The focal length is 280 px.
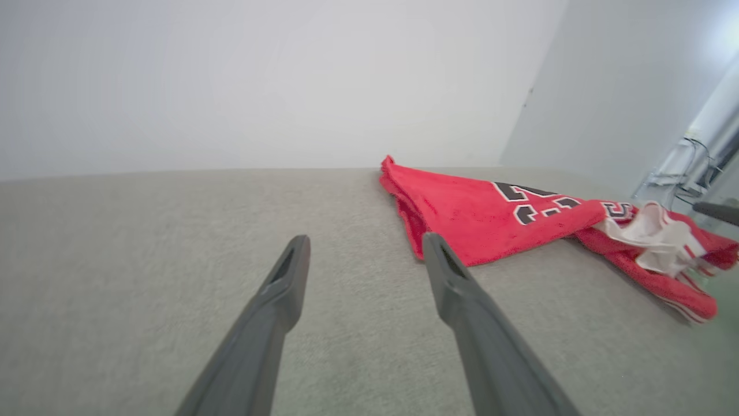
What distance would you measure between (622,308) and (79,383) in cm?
41.9

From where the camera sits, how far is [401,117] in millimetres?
529

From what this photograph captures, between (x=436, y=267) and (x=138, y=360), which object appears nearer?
(x=436, y=267)

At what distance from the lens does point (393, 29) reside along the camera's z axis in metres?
0.442

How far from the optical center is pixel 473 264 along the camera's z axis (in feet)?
0.870

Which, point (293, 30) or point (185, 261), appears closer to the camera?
point (185, 261)

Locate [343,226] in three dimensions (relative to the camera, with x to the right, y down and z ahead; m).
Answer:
(-0.024, 0.026, 0.290)

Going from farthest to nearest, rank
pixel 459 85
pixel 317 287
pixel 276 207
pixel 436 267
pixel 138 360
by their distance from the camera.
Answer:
pixel 459 85, pixel 276 207, pixel 317 287, pixel 138 360, pixel 436 267

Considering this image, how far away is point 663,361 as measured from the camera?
22.6cm

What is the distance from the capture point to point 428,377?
0.181 meters

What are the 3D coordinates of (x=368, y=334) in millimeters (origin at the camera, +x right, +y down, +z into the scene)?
(1, 92, 197)

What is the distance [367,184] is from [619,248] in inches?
11.57

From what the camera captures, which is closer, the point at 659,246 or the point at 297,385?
the point at 297,385

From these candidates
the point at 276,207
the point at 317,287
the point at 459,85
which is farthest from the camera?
the point at 459,85

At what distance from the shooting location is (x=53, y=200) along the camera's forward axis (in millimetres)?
268

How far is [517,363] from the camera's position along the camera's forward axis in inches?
2.29

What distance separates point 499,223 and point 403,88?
0.300 meters

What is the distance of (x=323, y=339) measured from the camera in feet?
0.620

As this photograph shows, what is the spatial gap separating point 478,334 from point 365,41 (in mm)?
460

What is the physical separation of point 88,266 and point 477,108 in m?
0.633

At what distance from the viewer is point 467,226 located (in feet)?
1.008

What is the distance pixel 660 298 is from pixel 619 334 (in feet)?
0.305

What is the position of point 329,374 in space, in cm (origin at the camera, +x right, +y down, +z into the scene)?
(-2.3, 10.6, 17.2)
